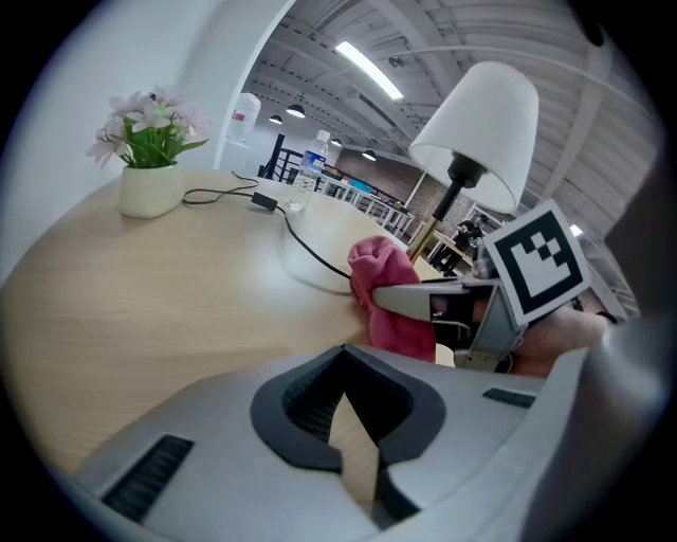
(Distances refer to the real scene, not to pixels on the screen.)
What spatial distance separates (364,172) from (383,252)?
6.82 m

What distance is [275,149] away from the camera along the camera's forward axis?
10.411ft

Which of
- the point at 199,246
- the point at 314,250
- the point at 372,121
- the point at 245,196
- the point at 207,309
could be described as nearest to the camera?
the point at 207,309

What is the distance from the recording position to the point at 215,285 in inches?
5.82

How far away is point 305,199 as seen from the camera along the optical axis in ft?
1.52

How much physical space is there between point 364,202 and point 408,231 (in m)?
2.08

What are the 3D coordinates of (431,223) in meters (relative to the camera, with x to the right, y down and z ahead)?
(0.130, -0.061, 0.206)

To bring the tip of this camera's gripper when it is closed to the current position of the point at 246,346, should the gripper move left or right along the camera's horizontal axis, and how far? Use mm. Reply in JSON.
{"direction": "left", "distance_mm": 88}

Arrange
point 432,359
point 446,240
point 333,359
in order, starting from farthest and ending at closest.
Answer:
point 446,240 > point 432,359 > point 333,359

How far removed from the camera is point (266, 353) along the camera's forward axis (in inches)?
4.76

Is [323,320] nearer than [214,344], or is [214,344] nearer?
[214,344]

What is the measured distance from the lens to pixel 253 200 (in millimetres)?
334

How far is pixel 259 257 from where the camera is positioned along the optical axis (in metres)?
0.22

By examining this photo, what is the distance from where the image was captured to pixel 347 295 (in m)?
0.23

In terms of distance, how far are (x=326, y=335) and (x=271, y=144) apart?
610.0 centimetres

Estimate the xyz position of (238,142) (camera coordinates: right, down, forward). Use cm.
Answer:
(-95.7, -117.4, 112.2)

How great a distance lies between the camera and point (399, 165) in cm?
509.8

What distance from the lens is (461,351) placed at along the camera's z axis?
111 millimetres

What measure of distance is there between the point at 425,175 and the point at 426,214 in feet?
4.65

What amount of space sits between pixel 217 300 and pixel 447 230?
5362 millimetres

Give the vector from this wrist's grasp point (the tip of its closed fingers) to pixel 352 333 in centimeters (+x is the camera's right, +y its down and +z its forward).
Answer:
(0.7, 2.6, 6.9)

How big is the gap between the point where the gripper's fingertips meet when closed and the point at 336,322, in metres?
0.08

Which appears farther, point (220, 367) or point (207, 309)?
point (207, 309)

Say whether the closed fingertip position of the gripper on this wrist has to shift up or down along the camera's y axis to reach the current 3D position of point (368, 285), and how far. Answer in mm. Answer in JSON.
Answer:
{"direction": "up", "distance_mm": 32}

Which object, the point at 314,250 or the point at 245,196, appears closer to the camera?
the point at 314,250

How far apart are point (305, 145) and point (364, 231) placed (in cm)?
617.5

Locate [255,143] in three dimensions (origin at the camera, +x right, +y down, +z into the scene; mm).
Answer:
(-2622, -3827, 3867)
